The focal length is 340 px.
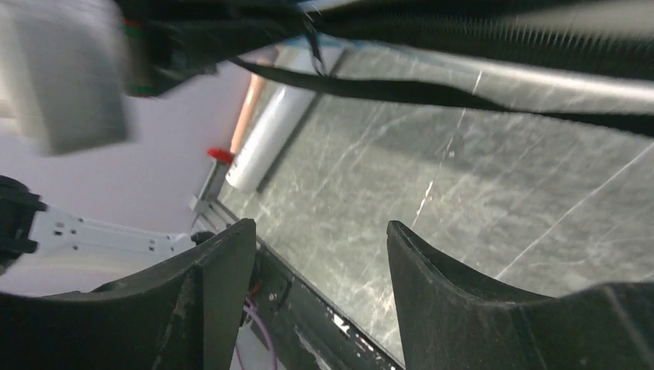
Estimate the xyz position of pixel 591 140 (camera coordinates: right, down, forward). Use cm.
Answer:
(25.3, -4.2, 32.5)

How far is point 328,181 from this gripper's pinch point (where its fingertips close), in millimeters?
407

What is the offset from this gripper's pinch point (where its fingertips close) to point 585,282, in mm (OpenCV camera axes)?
(234, 71, 150)

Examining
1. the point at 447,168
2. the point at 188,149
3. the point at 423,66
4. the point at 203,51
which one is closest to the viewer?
the point at 203,51

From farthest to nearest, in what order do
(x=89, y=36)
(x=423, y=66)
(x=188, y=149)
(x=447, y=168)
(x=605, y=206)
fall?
(x=188, y=149)
(x=423, y=66)
(x=447, y=168)
(x=605, y=206)
(x=89, y=36)

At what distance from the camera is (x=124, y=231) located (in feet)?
1.471

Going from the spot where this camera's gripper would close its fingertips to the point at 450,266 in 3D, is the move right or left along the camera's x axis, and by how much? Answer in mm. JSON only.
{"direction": "right", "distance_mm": 38}

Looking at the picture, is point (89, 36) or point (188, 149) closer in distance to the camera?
point (89, 36)

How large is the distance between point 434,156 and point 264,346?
1.337 ft

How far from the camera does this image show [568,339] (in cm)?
3.8

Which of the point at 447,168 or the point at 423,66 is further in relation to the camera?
the point at 423,66

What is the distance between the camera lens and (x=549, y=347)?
4.2cm

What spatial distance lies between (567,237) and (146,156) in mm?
745

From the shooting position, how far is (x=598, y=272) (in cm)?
29.5

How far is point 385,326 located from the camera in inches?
16.52

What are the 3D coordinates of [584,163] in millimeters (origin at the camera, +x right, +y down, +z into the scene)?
(245, -20, 324)

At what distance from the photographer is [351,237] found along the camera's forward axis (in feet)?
1.617

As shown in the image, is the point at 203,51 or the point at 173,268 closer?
the point at 173,268

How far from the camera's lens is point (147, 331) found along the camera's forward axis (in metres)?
0.063

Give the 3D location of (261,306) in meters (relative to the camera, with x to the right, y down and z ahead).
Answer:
(-0.123, 0.213, 0.577)

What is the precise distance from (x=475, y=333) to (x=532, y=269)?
330mm

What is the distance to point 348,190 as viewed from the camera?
1.705ft

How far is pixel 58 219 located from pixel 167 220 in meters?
0.414

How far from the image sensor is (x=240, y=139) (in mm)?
791

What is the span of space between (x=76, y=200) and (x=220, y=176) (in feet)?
0.927

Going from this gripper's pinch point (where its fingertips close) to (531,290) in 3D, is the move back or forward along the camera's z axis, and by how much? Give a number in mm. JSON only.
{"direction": "forward", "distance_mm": 175}

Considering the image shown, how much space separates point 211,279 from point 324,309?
0.427 metres
